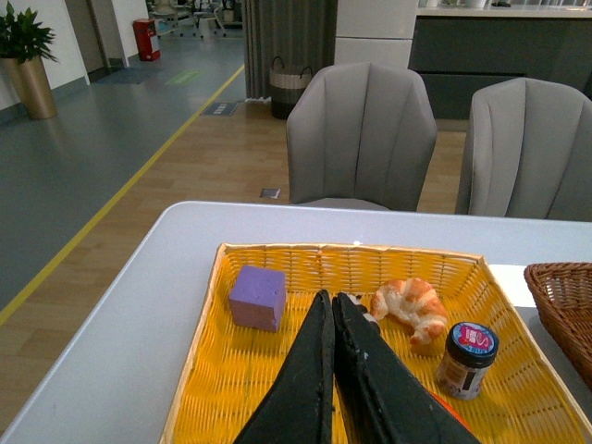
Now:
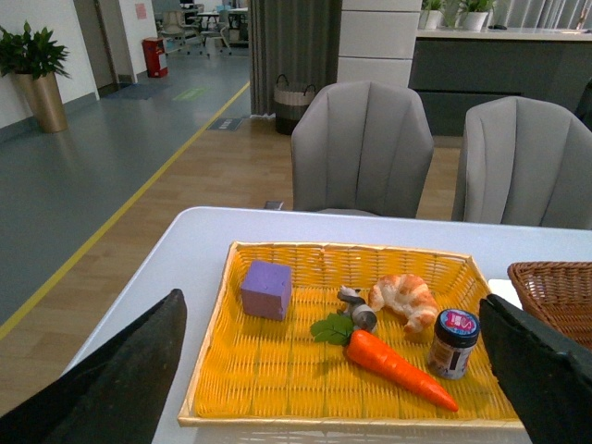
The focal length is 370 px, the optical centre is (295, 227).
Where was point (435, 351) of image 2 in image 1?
[446, 369]
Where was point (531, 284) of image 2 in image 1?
[549, 287]
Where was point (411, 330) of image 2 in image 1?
[418, 342]
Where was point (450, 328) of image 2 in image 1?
[465, 346]
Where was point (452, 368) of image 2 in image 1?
[466, 388]
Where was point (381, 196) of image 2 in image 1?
[381, 185]
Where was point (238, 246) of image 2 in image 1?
[226, 249]
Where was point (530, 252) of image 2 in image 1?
[543, 249]
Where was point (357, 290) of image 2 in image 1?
[358, 297]
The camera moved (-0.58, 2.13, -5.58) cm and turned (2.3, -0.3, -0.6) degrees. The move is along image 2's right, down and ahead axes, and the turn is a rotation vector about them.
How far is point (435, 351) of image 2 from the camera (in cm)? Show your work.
Same point in image 1: (446, 369)
Lens distortion: small
With the camera's turn undone = (446, 369) rotated by (-2.3, 0.3, 0.6) degrees = (449, 388)
Disparity in y = 388 − 351 = 37 px
Pixels from centre = 388 − 227 = 161 px
Depth = (focal length × move down − pixels from centre × move ahead) ÷ disparity = (370 × 2.13 − 161 × (-5.58)) ÷ 37 = (788.1 − (-898.38)) ÷ 37 = 1686.48 ÷ 37 = 45.6 cm
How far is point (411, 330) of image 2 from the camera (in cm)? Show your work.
Same point in image 1: (418, 342)
Lens distortion: small
With the camera's turn undone = (418, 342) rotated by (-2.3, 0.3, 0.6) degrees = (421, 360)
Disparity in y = 360 − 330 = 30 px
Pixels from centre = 360 − 227 = 133 px
Depth = (focal length × move down − pixels from centre × move ahead) ÷ disparity = (370 × 2.13 − 133 × (-5.58)) ÷ 30 = (788.1 − (-742.14)) ÷ 30 = 1530.24 ÷ 30 = 51.0 cm
